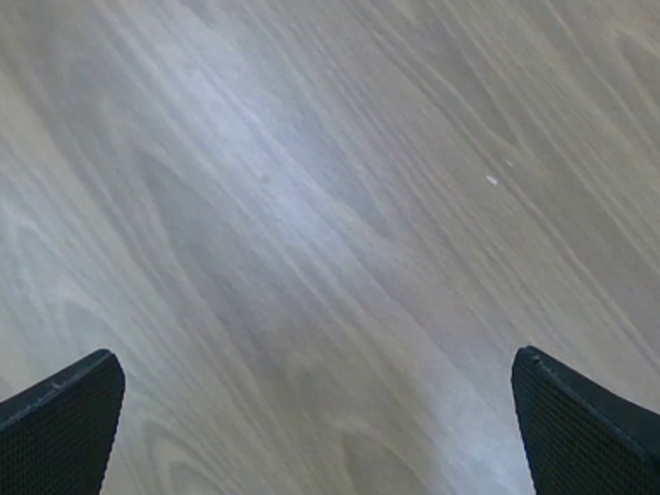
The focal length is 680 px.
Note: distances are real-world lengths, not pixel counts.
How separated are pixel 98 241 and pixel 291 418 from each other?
12.0 centimetres

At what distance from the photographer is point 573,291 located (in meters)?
0.295

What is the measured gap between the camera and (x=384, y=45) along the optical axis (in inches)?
12.70

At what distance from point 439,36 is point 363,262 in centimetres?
11.4

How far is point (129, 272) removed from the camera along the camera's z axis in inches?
12.12

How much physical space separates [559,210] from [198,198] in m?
0.164

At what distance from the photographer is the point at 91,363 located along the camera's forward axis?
0.136m

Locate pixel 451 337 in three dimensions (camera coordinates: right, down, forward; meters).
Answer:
(0.053, 0.040, 0.294)

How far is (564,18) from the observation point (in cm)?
32.1

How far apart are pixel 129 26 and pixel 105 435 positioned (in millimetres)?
247

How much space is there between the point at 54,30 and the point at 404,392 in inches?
9.52

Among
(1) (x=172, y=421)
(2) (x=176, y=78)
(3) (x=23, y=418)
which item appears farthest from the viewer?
(2) (x=176, y=78)

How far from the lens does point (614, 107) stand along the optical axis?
311mm

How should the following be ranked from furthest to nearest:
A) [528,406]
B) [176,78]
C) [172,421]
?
[176,78]
[172,421]
[528,406]

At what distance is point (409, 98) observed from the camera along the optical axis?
317mm

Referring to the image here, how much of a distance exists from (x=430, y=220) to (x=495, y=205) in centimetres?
3.0

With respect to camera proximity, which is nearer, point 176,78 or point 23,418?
point 23,418

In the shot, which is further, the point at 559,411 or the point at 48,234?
the point at 48,234

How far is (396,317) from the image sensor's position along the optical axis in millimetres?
297

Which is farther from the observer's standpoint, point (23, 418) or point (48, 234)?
point (48, 234)

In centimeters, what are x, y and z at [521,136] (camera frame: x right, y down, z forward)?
(8.8, -5.1, 31.1)

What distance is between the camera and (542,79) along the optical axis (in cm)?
31.5

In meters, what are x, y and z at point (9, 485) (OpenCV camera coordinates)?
(-0.048, 0.035, 0.099)
